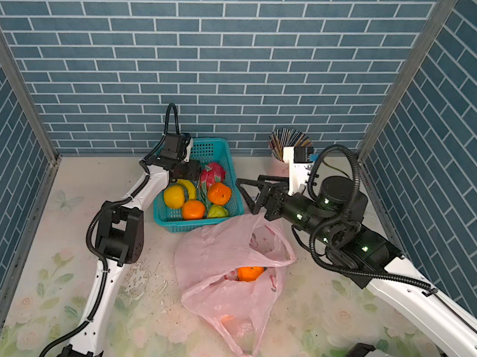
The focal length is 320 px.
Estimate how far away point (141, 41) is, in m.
0.930
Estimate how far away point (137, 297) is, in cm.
89.0
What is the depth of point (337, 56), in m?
0.967
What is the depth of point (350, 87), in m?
1.049
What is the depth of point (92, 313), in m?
0.674
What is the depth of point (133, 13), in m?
0.872
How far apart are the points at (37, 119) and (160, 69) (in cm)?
46.6
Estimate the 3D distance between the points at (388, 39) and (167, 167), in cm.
73.5
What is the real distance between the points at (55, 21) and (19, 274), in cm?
72.2
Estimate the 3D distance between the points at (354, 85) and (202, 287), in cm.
80.0
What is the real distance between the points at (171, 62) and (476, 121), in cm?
79.6
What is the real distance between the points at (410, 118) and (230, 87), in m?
0.566
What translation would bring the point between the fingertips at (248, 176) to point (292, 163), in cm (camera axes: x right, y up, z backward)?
6.8, 2.3, 8.1
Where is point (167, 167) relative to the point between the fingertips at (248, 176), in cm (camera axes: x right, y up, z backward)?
-18.2, 2.8, -17.1
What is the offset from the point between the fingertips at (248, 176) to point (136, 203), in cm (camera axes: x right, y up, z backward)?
-24.2, -5.8, -4.7
